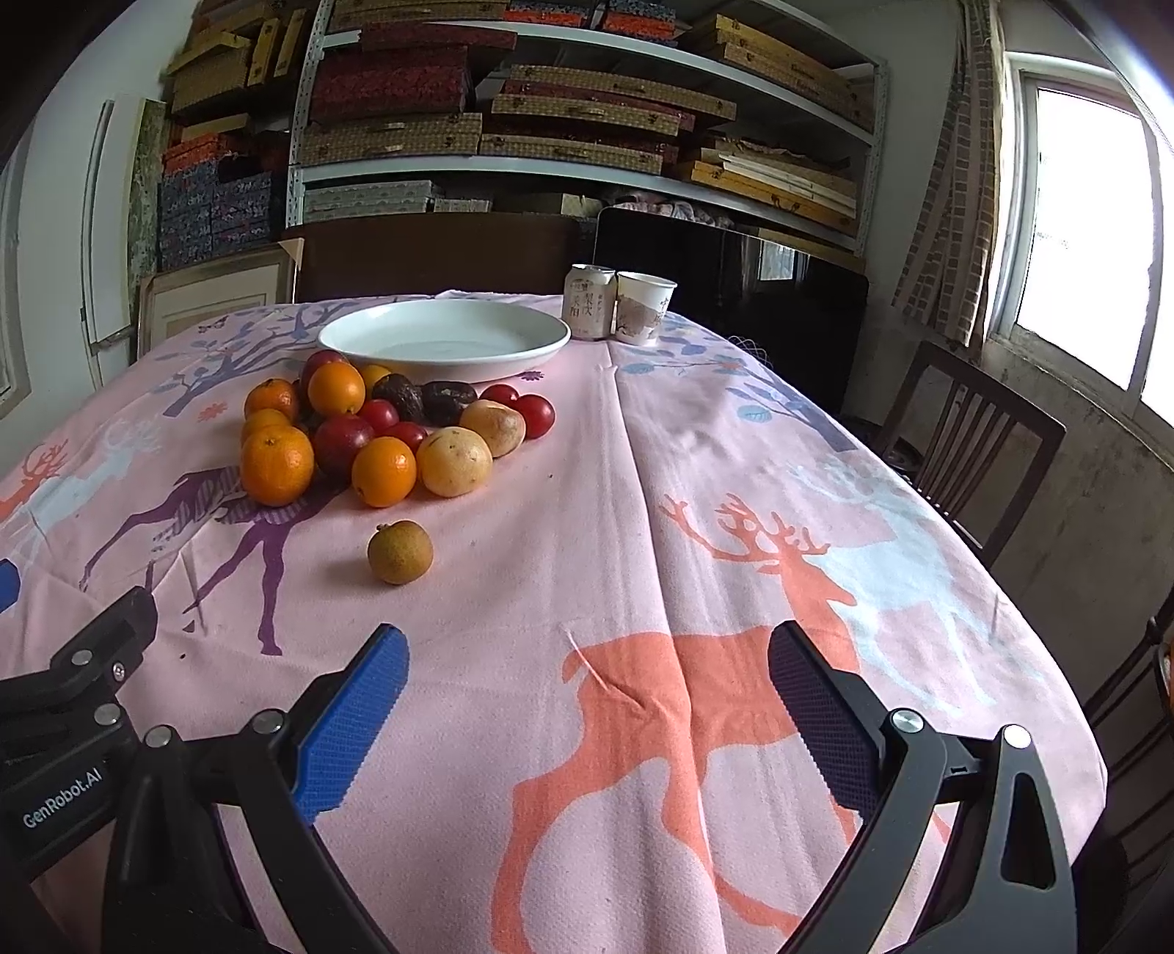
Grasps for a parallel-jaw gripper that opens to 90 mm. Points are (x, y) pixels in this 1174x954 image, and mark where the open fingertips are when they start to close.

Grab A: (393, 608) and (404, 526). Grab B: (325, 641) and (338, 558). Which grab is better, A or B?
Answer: A

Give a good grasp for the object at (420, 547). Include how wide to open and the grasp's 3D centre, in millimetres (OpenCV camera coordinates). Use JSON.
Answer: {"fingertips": [[373, 609], [429, 524]], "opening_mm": 59, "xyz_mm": [-84, 28, 190]}

